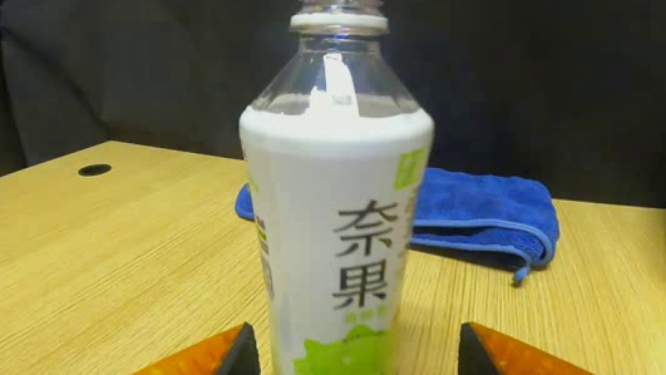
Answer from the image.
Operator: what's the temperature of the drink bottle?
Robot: Can't tell its temperature from a photo.
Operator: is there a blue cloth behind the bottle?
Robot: Yes, a blue cloth is lying behind it.
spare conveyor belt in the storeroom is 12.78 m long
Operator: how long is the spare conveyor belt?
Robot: The spare conveyor belt is 12.78 m long.
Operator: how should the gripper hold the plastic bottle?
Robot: Gently around the middle, kept upright
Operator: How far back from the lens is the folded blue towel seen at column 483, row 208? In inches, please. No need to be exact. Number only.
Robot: 13
